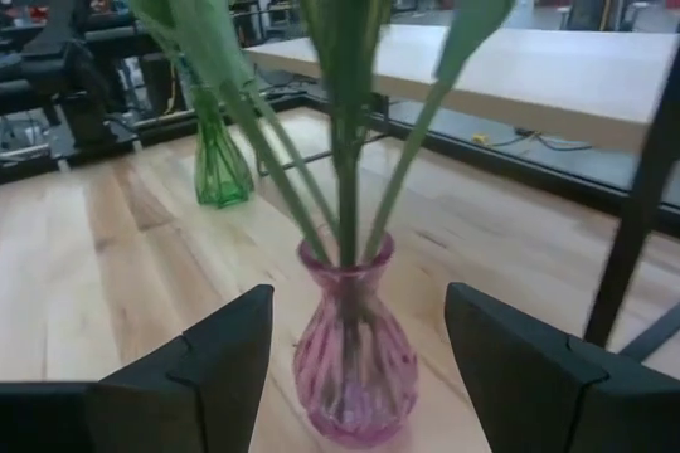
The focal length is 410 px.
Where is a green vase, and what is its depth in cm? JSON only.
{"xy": [223, 180], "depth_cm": 44.5}
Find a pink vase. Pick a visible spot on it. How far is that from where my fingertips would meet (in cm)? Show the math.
Where the fingertips would meet: at (361, 297), depth ≈ 10.9 cm
Pink vase: at (354, 365), depth ≈ 17.3 cm
Forward = object depth - fingertip depth = 17.3 - 10.9 = 6.4 cm
Right of the fingertips ≈ 0.3 cm
Down from the fingertips ≈ 4.0 cm
Straight-line distance = sqrt(forward^2 + right^2 + down^2) = sqrt(6.4^2 + 0.3^2 + 4.0^2) = 7.6 cm
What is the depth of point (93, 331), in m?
0.297
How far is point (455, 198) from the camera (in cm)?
41.6
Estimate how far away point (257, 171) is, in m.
0.518
